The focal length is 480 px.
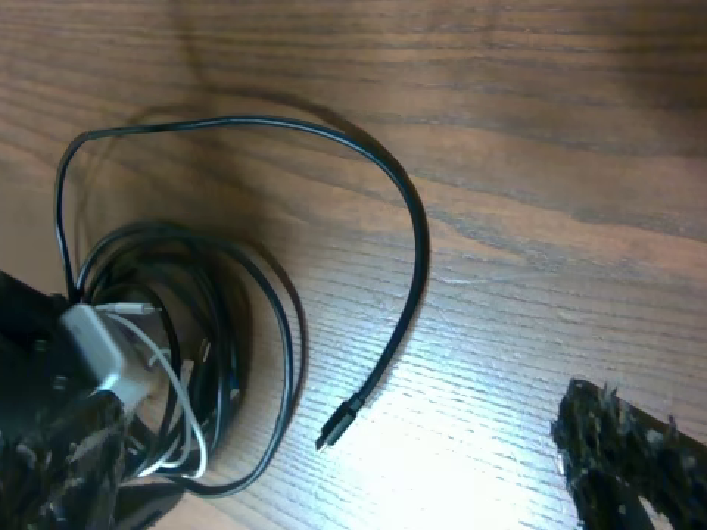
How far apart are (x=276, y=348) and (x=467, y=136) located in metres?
0.140

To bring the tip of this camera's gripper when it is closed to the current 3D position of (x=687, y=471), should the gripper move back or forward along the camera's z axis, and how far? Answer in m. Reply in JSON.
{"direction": "back", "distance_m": 0.027}

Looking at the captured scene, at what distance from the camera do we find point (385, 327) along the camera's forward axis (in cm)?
22.4

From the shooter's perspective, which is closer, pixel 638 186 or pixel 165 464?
pixel 638 186

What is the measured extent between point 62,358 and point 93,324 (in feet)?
0.054

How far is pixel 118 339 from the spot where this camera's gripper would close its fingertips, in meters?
0.128

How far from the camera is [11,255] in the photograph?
338 millimetres

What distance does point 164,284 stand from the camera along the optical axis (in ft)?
0.904

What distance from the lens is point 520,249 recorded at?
19.7cm

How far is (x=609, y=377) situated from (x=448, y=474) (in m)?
0.081

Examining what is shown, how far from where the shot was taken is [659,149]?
0.175m

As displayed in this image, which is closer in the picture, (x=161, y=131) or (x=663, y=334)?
(x=663, y=334)

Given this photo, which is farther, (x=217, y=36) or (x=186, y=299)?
(x=186, y=299)

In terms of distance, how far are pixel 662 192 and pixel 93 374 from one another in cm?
22.1

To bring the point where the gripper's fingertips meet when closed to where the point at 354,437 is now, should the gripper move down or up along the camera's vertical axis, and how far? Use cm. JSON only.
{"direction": "down", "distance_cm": 5.1}

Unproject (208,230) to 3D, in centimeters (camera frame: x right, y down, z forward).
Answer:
(-8.1, -1.9, 26.1)

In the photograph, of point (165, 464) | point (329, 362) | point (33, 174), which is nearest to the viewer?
point (329, 362)

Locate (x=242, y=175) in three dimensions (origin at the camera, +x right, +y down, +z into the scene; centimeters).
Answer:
(-5.9, -4.7, 24.9)

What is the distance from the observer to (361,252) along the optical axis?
0.225m

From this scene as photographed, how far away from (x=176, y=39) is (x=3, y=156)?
17.8cm

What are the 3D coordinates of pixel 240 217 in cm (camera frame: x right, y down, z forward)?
(-6.0, -2.5, 25.1)

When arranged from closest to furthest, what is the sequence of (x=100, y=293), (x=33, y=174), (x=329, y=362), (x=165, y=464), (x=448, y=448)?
1. (x=448, y=448)
2. (x=329, y=362)
3. (x=165, y=464)
4. (x=100, y=293)
5. (x=33, y=174)

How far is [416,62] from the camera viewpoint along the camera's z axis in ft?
0.680

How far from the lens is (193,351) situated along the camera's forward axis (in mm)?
269

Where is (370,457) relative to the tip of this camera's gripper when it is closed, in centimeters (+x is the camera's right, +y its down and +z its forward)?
(1.3, 5.9, 13.8)

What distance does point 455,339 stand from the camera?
21.1cm

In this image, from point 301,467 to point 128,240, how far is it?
16.7 centimetres
